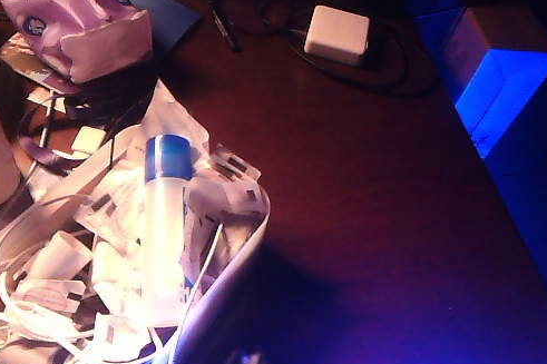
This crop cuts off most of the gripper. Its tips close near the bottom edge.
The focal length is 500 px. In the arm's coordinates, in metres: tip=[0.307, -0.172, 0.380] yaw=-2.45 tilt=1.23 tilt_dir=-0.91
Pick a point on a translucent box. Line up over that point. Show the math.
Translucent box: pixel (225, 269)
Going straight down, the gripper lands: below the picture
Error right in the picture ≈ -0.019 m
Error up in the picture ≈ 0.152 m
Picture right, in the arm's axes = (cos(yaw), sin(yaw)) = (cos(-2.45), sin(-2.45)) = (-0.770, -0.638)
Picture up, in the arm's axes = (-sin(yaw), cos(yaw)) = (0.638, -0.770)
Move = error right * picture right + error up * picture up = -0.019 * (-0.770, -0.638) + 0.152 * (0.638, -0.770) = (0.112, -0.105) m
Target = tip + move = (0.307, -0.172) + (0.112, -0.105) = (0.419, -0.277) m
Distance to move = sqrt(0.112^2 + (-0.105)^2) = 0.154 m
Lined up already (within 0.02 m)? 0.154 >= 0.02, so no
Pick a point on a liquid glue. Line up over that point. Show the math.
Liquid glue: pixel (164, 225)
Going straight down, the gripper lands: below the picture
Error right in the picture ≈ -0.070 m
Error up in the picture ≈ 0.187 m
Picture right, in the arm's axes = (cos(yaw), sin(yaw)) = (cos(-2.45), sin(-2.45)) = (-0.770, -0.638)
Picture up, in the arm's axes = (-sin(yaw), cos(yaw)) = (0.638, -0.770)
Move = error right * picture right + error up * picture up = -0.070 * (-0.770, -0.638) + 0.187 * (0.638, -0.770) = (0.173, -0.099) m
Target = tip + move = (0.307, -0.172) + (0.173, -0.099) = (0.480, -0.271) m
Distance to move = sqrt(0.173^2 + (-0.099)^2) = 0.199 m
Lined up already (within 0.02 m)? 0.199 >= 0.02, so no
